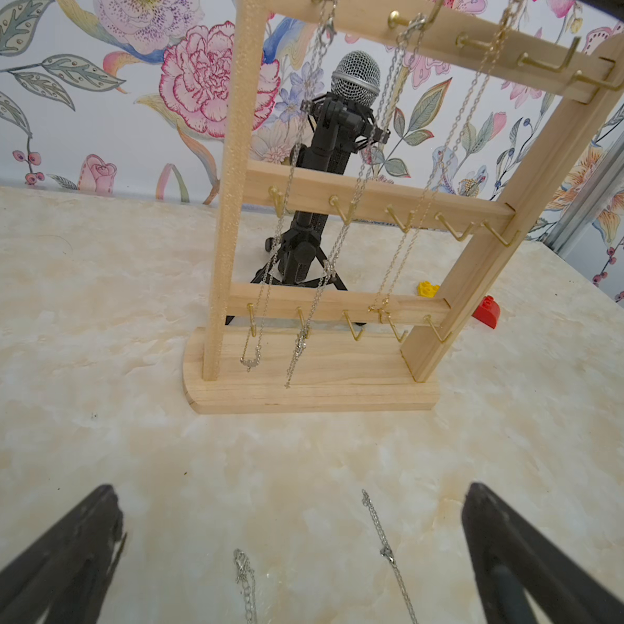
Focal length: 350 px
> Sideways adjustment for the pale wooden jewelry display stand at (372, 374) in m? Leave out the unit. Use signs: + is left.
-0.08
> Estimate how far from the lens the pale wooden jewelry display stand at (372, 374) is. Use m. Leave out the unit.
0.35
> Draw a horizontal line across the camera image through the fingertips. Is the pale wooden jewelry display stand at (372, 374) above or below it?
above
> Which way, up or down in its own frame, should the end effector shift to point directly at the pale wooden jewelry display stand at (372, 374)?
down
